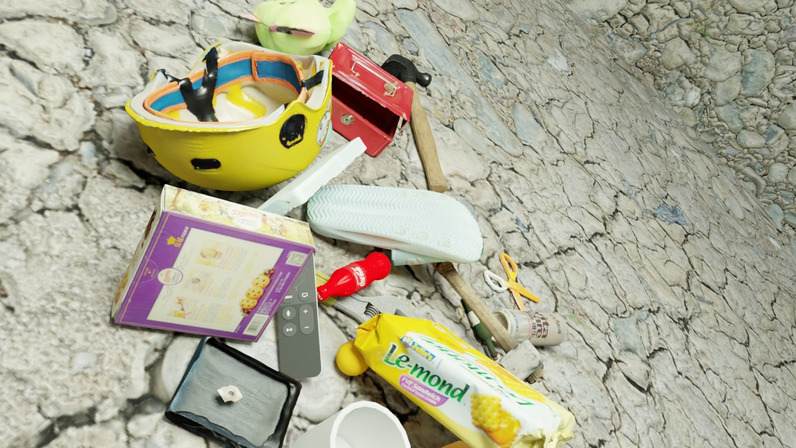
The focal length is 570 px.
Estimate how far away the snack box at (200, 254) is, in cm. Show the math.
Opposite edges: (135, 252), (286, 293)
True size across the line of sight ≈ 15.2 cm
Size in pixels = √((286 − 135)² + (293 − 252)²) = 156 px
Distance from the camera = focal length × true size / size in pixels = 570 × 15.2 / 156 = 55.5 cm
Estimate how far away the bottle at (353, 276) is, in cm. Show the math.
Opposite edges: (317, 296), (390, 260)
True size across the line of sight ≈ 10.0 cm
Size in pixels = √((390 − 317)² + (296 − 260)²) = 81 px
Distance from the camera = focal length × true size / size in pixels = 570 × 10.0 / 81 = 70.4 cm
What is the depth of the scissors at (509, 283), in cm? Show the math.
Opposite edges: (503, 252), (536, 302)
True size across the line of sight ≈ 10.0 cm
Size in pixels = √((536 − 503)² + (302 − 252)²) = 60 px
Distance from the camera = focal length × true size / size in pixels = 570 × 10.0 / 60 = 95.0 cm
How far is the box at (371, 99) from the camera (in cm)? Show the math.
Opposite edges: (329, 58), (410, 116)
True size across the line of sight ≈ 16.3 cm
Size in pixels = √((410 − 329)² + (116 − 58)²) = 100 px
Distance from the camera = focal length × true size / size in pixels = 570 × 16.3 / 100 = 92.9 cm
